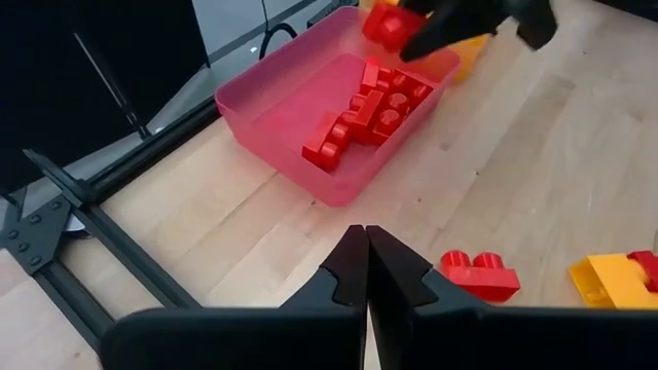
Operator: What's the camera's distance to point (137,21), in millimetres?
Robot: 1313 millimetres
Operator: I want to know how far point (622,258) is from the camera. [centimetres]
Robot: 31.7 centimetres
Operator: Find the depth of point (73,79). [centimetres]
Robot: 119.5 centimetres
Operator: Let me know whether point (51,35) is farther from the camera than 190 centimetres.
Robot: no
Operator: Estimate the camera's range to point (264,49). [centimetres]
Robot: 163.9 centimetres
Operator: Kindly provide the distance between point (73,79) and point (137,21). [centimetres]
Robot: 33.8 centimetres
